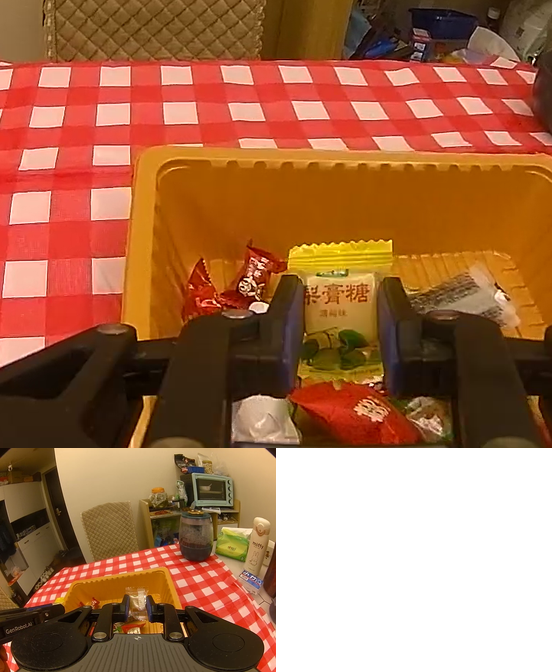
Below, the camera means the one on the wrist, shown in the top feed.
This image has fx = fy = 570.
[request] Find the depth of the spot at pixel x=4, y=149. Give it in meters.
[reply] roughly 0.388 m
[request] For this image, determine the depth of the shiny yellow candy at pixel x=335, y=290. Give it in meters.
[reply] roughly 0.151 m
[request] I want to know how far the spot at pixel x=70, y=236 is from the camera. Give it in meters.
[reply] roughly 0.338 m
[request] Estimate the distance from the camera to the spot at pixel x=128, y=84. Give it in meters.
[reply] roughly 0.466 m
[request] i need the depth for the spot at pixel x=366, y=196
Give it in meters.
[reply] roughly 0.337 m
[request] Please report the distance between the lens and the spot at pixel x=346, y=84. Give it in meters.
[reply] roughly 0.509 m
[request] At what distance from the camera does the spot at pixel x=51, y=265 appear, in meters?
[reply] roughly 0.321 m
